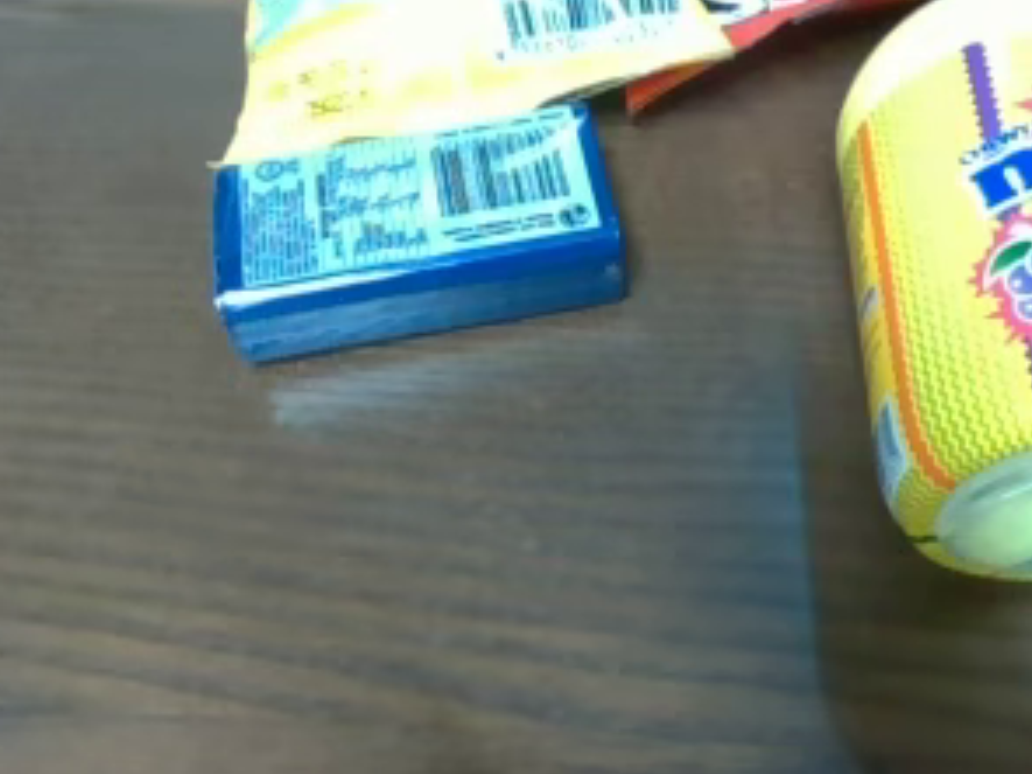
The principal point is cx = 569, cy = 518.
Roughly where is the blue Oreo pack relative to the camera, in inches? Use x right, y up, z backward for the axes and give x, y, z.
(-1.2, 2.1, -8.4)
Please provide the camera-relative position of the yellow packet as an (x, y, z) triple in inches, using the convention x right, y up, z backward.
(-0.9, 4.2, -9.2)
